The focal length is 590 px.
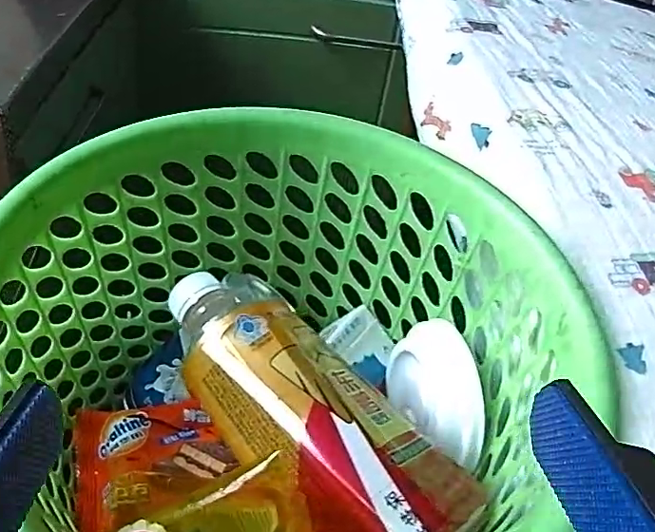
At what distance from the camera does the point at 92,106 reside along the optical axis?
51.9 centimetres

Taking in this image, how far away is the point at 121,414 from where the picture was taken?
286mm

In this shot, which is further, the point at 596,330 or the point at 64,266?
the point at 64,266

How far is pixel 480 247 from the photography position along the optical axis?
11.51 inches

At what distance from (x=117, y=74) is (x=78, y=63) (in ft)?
0.379

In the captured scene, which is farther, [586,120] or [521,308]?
[586,120]

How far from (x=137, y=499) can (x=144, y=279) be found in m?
0.134

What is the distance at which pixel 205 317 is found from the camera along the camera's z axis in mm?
271

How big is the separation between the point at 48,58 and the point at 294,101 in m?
0.391

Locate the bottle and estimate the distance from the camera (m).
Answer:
[255,368], 0.246 m

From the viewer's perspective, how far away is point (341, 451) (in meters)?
0.221

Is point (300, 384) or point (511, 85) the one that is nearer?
point (300, 384)

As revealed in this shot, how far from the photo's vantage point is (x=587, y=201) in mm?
314

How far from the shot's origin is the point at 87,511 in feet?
0.808

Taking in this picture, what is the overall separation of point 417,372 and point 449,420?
0.112ft

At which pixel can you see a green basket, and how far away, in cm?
[141,149], 28.4 cm

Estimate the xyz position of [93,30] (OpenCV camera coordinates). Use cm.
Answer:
(-22.1, -22.1, 49.2)

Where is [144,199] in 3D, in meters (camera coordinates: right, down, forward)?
(-0.097, -0.035, 0.300)

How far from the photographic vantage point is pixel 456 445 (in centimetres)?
26.7
